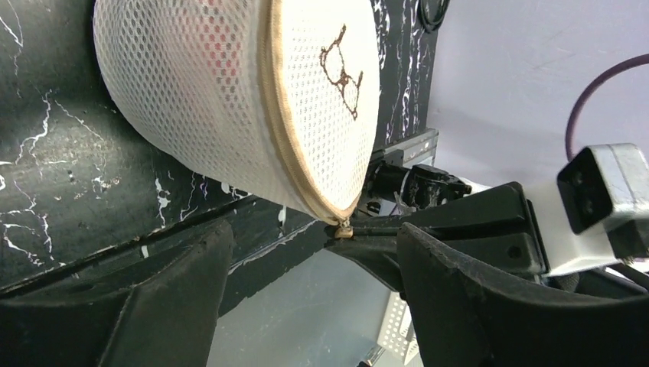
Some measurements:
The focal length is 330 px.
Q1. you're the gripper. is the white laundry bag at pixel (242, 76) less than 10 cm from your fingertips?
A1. yes

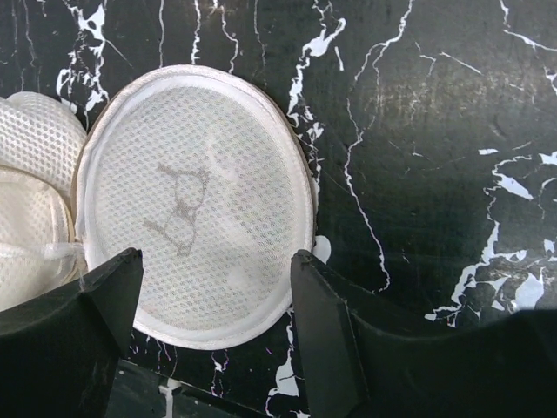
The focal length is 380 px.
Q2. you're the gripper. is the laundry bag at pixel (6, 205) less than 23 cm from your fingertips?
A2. yes

